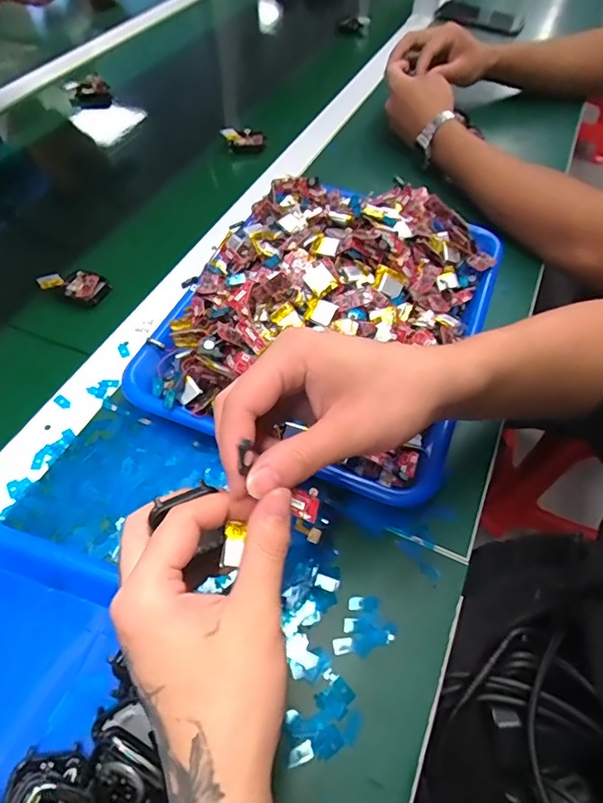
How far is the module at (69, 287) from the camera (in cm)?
47.7
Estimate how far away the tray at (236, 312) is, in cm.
43.3
